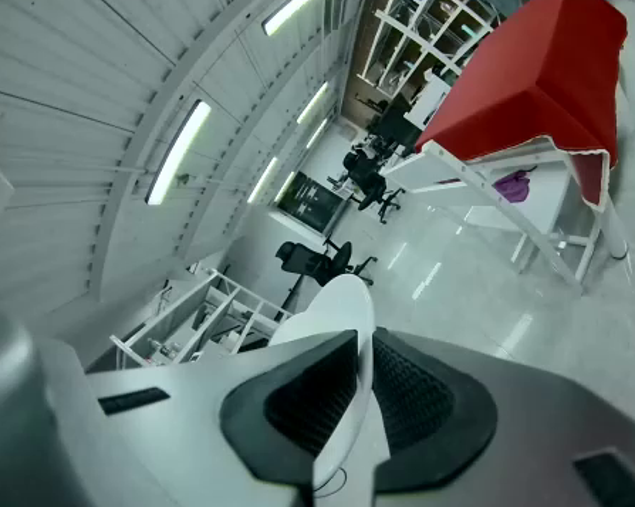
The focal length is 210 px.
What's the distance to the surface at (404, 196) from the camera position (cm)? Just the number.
290.4
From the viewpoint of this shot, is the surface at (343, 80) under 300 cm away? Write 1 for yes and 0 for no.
0
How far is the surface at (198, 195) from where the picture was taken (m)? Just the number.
3.476
